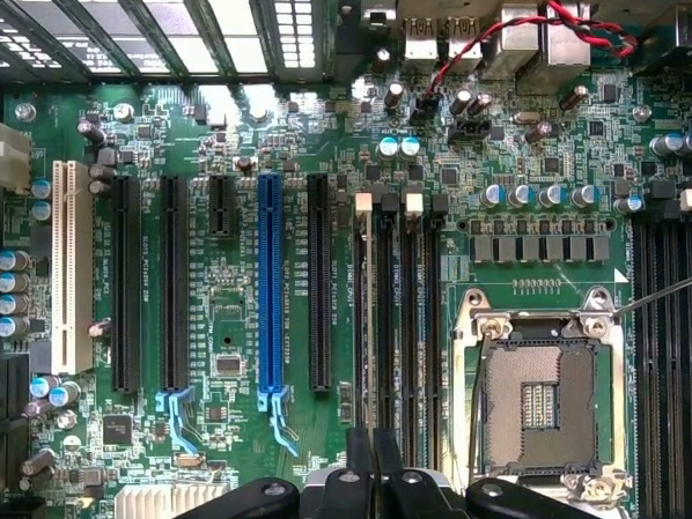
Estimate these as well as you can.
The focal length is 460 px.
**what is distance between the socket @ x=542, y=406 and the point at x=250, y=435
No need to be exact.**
13 centimetres

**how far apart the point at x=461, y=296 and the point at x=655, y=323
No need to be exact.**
9 centimetres

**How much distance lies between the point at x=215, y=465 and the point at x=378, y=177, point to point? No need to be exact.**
14 centimetres

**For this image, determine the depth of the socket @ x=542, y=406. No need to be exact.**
20 centimetres

